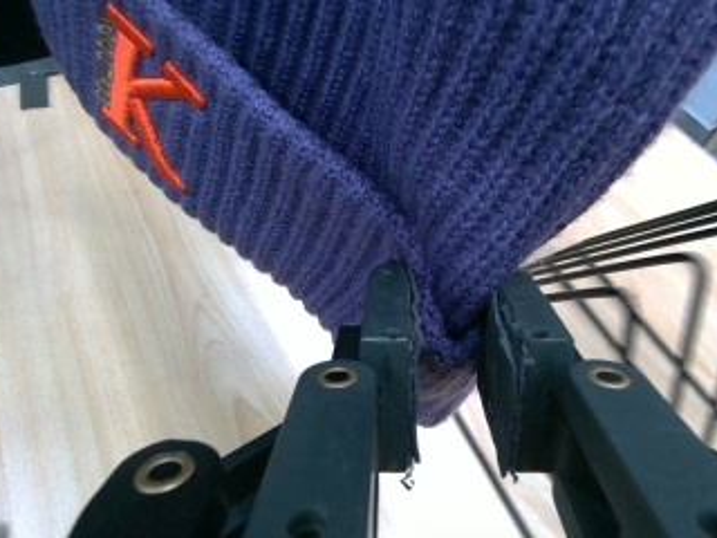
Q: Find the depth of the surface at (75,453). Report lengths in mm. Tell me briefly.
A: 282 millimetres.
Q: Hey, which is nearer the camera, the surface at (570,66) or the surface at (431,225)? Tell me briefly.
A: The surface at (570,66) is nearer.
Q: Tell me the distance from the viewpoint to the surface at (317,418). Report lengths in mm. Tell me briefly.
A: Its depth is about 61 millimetres.
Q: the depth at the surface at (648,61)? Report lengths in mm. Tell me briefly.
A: 59 millimetres from the camera.
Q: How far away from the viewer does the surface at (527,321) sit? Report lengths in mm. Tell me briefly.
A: Somewhere near 75 millimetres.
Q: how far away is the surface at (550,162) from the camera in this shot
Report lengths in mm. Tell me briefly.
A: I'd estimate 71 millimetres.
